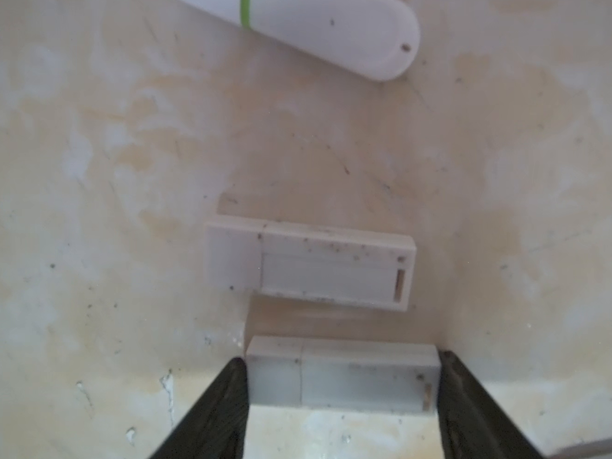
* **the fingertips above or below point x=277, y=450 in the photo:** above
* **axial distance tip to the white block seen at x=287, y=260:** 0.2 inches
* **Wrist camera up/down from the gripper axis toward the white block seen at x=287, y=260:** up
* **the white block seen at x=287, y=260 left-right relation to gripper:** left
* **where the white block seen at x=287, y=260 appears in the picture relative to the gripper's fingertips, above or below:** above
